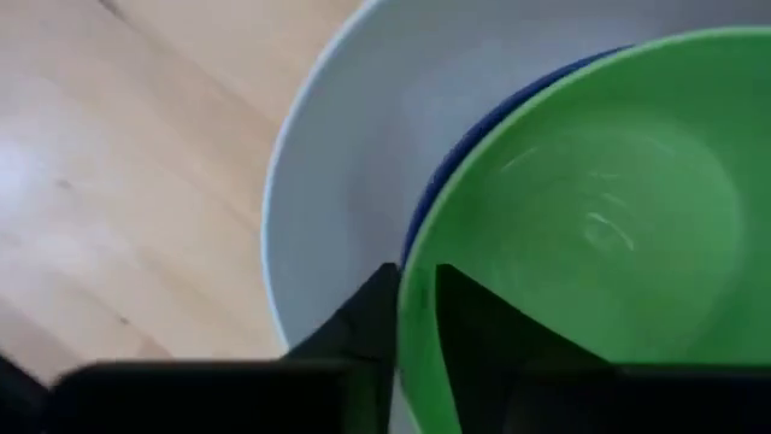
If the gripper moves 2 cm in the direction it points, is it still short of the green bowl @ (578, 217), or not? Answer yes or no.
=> yes
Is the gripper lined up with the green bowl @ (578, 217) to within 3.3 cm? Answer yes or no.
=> no
